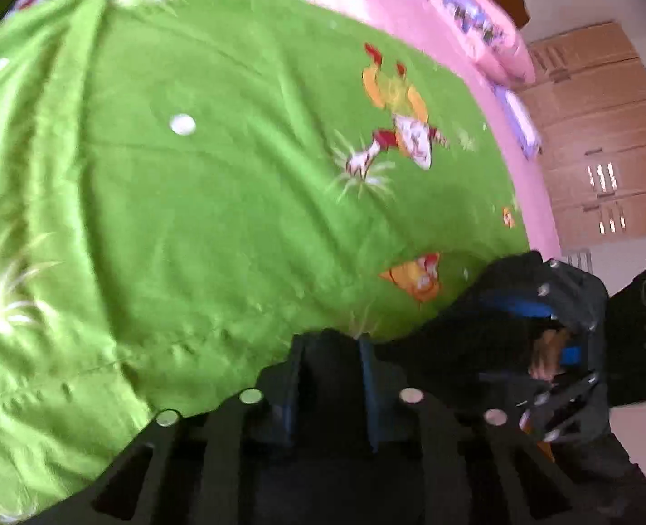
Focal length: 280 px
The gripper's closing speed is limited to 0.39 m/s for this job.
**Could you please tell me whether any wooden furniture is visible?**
Yes, there is wooden furniture with doors and handles in the background.

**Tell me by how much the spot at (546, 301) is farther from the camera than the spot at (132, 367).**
5 centimeters

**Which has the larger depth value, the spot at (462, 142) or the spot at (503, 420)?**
the spot at (462, 142)

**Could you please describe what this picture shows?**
A black gripper is held over bright green fabric printed with cartoon figures, with pink fabric along its edge and wooden cabinets in the background.

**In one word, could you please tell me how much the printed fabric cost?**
Unknown

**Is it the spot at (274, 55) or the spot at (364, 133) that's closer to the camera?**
the spot at (274, 55)

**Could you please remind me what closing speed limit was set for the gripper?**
The closing speed limit is 0.39 m/s.

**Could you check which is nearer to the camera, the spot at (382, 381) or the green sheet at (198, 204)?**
the spot at (382, 381)

